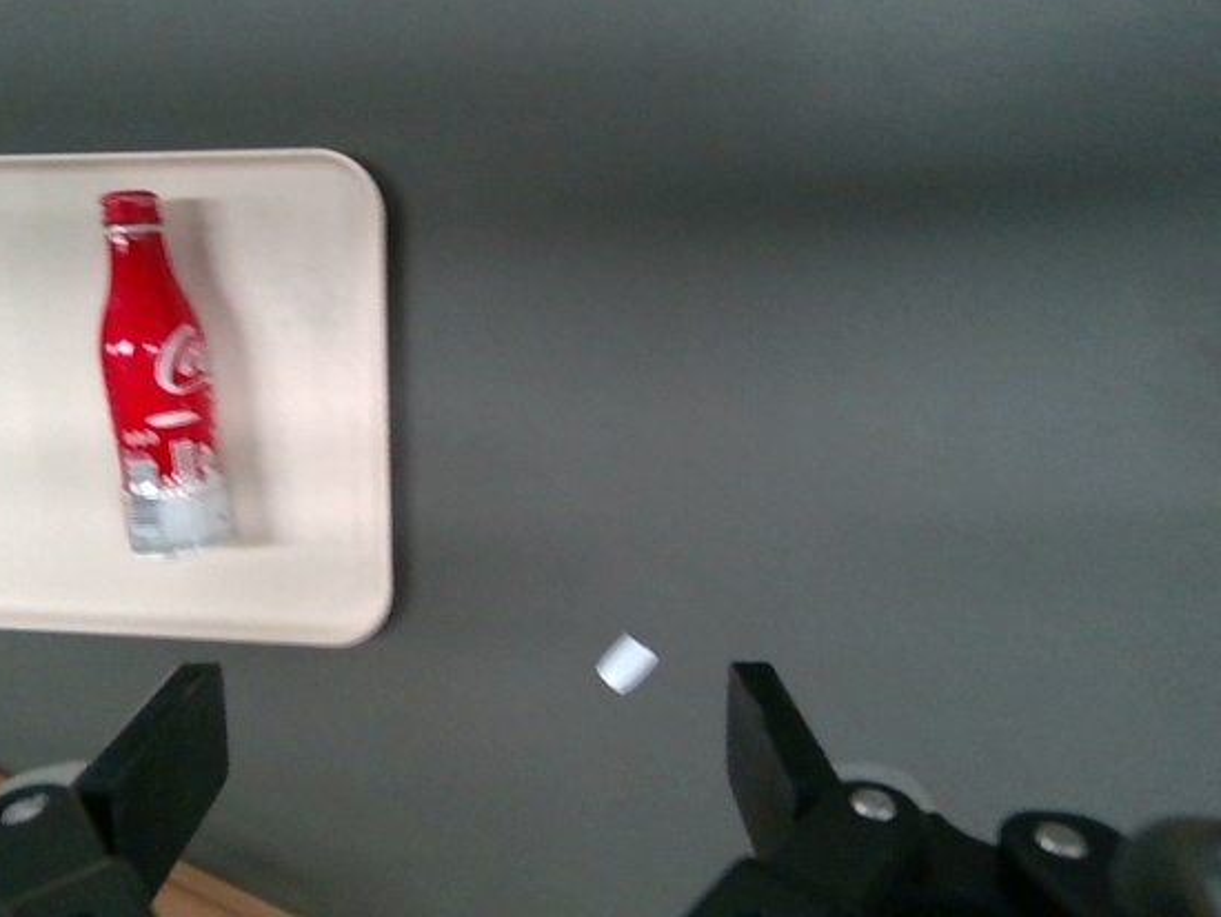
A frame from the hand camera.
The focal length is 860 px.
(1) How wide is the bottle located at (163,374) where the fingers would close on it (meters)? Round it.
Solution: 0.05 meters, roughly.
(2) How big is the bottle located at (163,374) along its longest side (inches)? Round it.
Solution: It comes to about 8 inches.
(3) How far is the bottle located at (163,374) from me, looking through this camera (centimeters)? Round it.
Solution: Somewhere near 45 centimeters.
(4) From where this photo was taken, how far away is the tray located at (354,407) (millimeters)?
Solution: The camera is 473 millimeters from the tray located at (354,407).
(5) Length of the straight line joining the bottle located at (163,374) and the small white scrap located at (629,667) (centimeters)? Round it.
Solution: About 30 centimeters, straight-line.
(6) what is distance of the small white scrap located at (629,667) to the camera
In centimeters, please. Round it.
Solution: It's roughly 47 centimeters from the lens.
